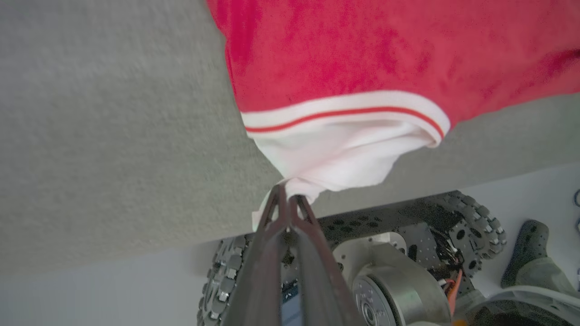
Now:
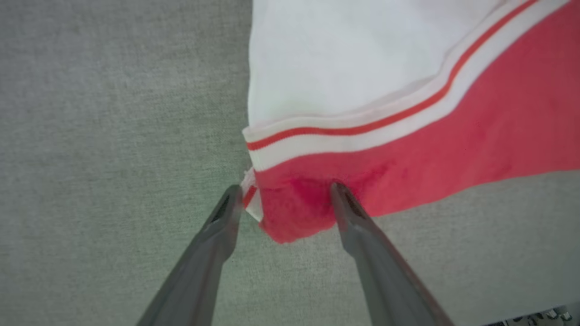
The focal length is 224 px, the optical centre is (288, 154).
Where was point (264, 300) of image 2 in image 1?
[206, 123]
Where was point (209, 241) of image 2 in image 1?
on the gripper
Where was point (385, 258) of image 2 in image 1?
on the gripper
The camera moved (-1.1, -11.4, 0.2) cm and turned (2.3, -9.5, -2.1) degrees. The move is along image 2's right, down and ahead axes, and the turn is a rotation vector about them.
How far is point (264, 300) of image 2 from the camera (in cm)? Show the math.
Same point in image 1: (206, 123)
Lens distortion: small
With the camera's turn undone = (206, 123) rotated by (-2.3, 9.5, 2.1) degrees = (247, 131)
Shift in y = 131 - 300 = -169 px
Pixels from centre = 131 - 154 = -23 px
Depth = (focal length * move down - pixels from centre * move ahead) / shift = (224 * (-11.4) - (-23) * 0.2) / (-169) = (-2553.6 - (-4.6)) / (-169) = -2549 / (-169) = 15.1 cm
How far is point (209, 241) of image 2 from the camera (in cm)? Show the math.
Same point in image 1: it moves with the camera, so can't triangulate
Depth: about 7.3 cm
